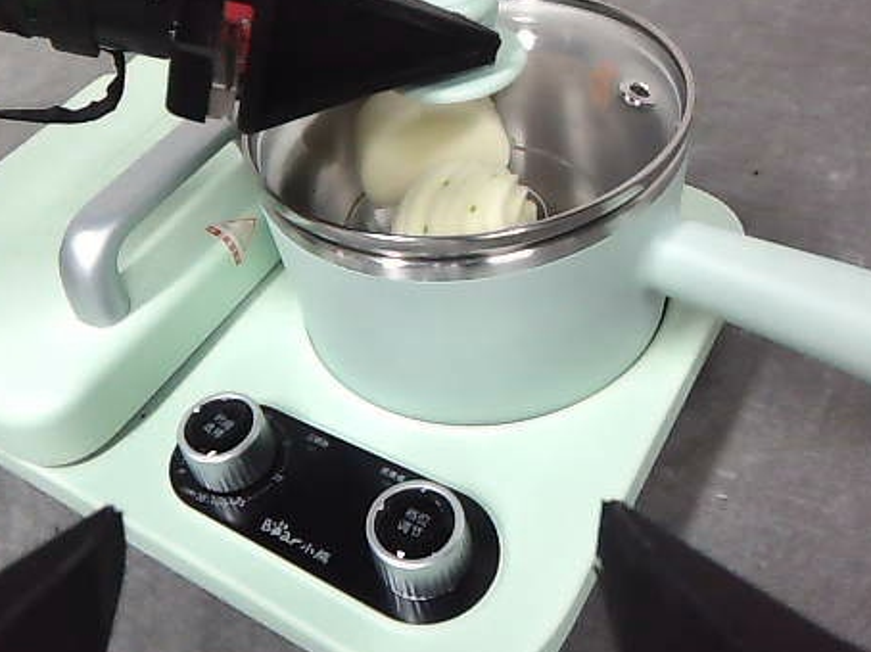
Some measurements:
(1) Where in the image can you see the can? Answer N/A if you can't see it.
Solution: N/A
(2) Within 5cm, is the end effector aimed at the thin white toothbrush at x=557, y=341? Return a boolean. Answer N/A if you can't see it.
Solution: N/A
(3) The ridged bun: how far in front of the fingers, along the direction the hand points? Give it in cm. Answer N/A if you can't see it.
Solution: 20.9cm
